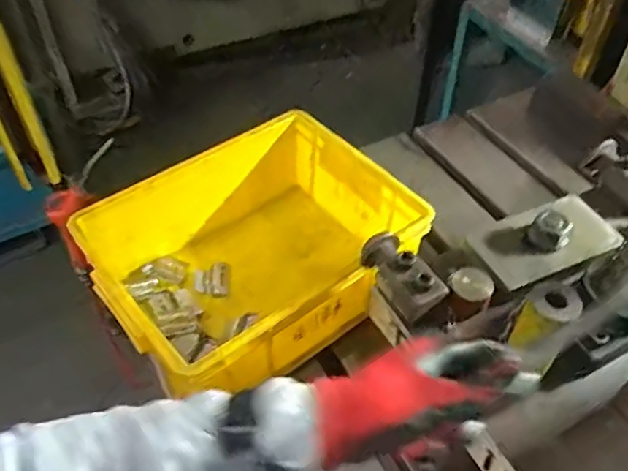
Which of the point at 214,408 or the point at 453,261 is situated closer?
the point at 214,408

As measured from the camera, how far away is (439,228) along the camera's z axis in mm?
887

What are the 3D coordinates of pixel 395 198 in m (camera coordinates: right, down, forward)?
(0.099, -0.045, 0.714)

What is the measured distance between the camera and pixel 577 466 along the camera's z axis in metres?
0.468

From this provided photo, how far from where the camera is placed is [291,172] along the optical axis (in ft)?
2.750

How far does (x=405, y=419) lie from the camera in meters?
0.350

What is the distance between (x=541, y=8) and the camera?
1443mm

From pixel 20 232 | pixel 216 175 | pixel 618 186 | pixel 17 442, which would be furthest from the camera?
pixel 20 232

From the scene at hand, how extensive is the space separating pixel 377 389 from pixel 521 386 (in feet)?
0.282

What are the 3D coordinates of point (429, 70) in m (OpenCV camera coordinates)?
(0.416, -0.595, 2.118)

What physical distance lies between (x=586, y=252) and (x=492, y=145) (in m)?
0.336

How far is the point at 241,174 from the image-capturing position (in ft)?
2.576

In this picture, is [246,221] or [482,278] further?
[246,221]

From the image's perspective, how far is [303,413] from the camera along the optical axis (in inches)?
14.07

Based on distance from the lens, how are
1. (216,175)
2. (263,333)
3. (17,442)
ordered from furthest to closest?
(216,175) > (263,333) > (17,442)

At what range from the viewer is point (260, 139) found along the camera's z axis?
775 mm

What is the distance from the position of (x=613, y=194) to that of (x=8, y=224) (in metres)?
1.921

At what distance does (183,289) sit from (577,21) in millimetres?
1144

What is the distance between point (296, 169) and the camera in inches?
33.05

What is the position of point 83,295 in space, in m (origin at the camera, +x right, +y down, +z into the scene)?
(-0.754, 0.195, 1.917)

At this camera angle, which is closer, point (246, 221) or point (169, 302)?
point (169, 302)

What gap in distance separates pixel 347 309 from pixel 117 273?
0.301 meters

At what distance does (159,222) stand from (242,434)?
17.68 inches
